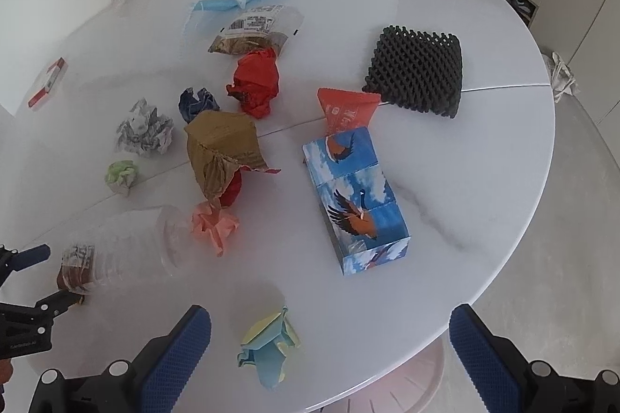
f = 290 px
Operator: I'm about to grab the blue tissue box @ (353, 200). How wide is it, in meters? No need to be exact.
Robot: 0.05 meters
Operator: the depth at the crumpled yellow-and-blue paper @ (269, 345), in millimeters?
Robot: 178 millimeters
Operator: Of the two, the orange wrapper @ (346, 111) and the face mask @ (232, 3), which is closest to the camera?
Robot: the orange wrapper
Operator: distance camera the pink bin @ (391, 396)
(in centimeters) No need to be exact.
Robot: 45 centimeters
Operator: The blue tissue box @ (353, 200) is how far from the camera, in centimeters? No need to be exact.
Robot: 20 centimeters
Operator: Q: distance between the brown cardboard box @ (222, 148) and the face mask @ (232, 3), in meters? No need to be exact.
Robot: 0.34 meters
